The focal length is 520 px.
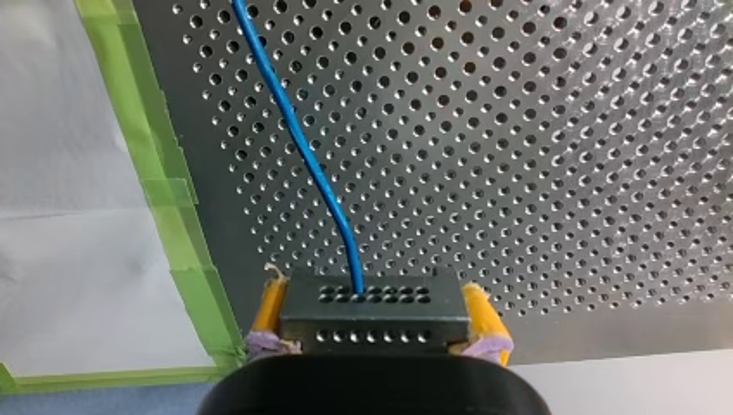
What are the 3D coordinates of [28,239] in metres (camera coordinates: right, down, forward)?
(-0.316, 0.016, 0.485)

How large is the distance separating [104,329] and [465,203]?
38.3 cm

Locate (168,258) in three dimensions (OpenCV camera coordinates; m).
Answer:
(-0.180, 0.033, 0.470)

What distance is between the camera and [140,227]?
1.498 feet

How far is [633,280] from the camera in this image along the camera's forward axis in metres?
0.451

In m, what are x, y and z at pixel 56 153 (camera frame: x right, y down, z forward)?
(-0.256, -0.056, 0.428)

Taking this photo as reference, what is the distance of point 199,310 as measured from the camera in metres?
0.502

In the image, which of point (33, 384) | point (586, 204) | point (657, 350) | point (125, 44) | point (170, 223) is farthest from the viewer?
point (33, 384)

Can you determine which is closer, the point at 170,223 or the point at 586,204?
the point at 586,204

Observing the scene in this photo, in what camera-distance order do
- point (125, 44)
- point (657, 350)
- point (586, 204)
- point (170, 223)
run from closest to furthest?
point (125, 44)
point (586, 204)
point (170, 223)
point (657, 350)

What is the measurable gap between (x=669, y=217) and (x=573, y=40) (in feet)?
0.555

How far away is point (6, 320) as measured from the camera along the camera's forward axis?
1.791ft

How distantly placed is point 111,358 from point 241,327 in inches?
6.21

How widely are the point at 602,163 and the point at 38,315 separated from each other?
0.550 m

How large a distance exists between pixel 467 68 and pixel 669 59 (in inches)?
5.29

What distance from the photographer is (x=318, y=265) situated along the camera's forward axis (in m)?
0.465

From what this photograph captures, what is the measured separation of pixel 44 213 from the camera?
18.30 inches

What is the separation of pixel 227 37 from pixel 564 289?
0.344 metres

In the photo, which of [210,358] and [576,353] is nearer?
[576,353]

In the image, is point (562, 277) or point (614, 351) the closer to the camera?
point (562, 277)

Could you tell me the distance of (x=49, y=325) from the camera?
0.538 meters

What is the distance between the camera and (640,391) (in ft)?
1.972

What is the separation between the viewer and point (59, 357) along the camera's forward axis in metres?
0.560
